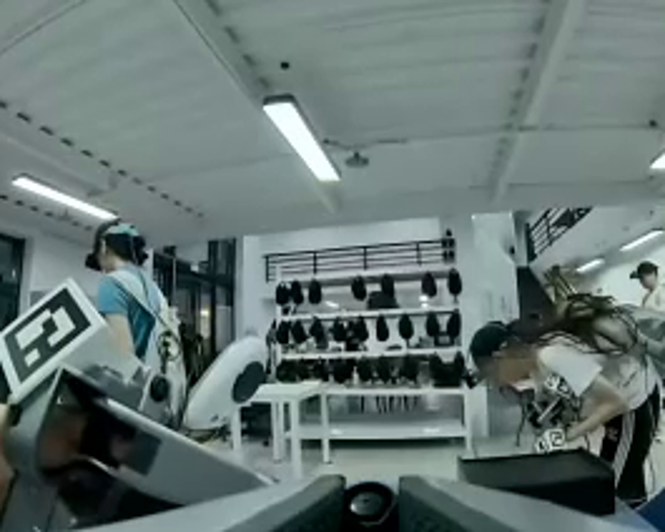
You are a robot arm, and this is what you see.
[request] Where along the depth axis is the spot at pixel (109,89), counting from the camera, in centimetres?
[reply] 237.5 cm
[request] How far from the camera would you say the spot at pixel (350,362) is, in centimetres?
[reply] 377.1 cm
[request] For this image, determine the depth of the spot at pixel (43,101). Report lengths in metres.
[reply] 2.392 m
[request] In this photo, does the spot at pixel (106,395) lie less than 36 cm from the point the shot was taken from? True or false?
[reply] true
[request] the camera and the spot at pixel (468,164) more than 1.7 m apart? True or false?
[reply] true
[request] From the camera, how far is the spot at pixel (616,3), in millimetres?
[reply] 1602 mm
